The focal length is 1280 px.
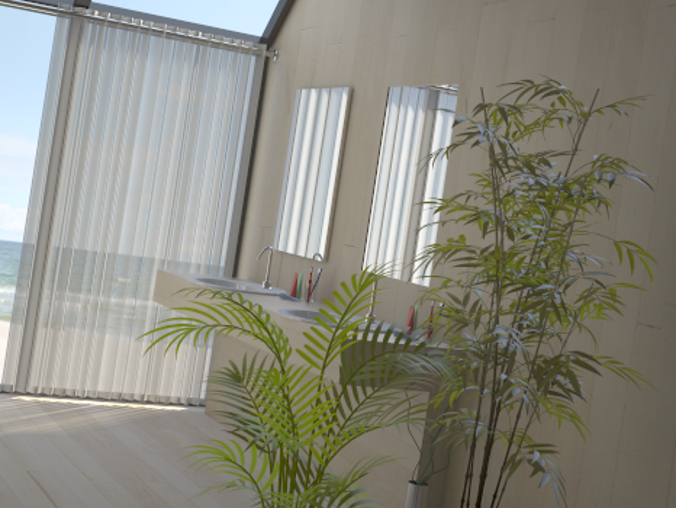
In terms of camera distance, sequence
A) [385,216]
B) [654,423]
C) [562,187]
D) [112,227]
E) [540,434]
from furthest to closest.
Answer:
[112,227], [385,216], [540,434], [654,423], [562,187]

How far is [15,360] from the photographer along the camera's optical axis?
6828 millimetres

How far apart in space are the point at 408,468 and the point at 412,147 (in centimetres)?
144

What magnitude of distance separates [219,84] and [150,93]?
1.36ft

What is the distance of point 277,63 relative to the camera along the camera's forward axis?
7.25 metres

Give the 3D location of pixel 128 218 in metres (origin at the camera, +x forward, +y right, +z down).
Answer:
(7.05, -1.15, -0.20)

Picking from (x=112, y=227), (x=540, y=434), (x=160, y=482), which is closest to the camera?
(x=540, y=434)

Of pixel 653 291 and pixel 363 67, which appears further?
pixel 363 67

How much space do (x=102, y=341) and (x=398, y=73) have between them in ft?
7.62

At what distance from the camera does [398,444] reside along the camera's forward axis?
205 inches

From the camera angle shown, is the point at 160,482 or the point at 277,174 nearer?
the point at 160,482

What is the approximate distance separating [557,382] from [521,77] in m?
1.59

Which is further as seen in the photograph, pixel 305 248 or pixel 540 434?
pixel 305 248

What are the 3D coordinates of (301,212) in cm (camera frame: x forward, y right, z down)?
(665, -19, -22)

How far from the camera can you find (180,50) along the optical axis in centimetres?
706

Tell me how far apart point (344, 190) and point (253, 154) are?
1279 millimetres

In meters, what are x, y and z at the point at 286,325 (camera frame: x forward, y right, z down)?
(5.38, -0.21, 0.30)

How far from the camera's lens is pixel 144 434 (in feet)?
21.0

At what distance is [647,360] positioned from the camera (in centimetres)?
410

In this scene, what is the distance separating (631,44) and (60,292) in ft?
12.2

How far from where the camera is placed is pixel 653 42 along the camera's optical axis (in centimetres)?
425

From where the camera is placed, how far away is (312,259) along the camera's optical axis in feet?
21.3

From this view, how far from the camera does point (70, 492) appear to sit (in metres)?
5.08
